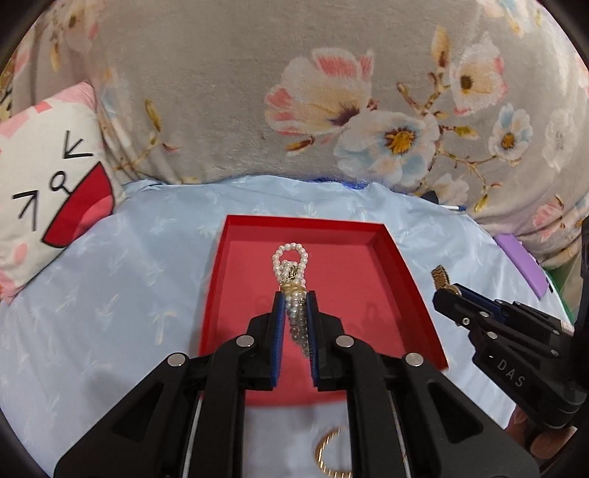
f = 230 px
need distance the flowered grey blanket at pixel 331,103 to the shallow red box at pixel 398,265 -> About 28.1 centimetres apart.
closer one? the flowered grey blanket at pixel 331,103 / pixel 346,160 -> The flowered grey blanket at pixel 331,103 sits closer.
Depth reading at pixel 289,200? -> Pixel 289,200 sits about 39.0 centimetres away.
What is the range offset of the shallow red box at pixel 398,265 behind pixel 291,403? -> Roughly 11.4 centimetres.
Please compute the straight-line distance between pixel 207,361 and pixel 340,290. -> My estimate is 24.6 centimetres.
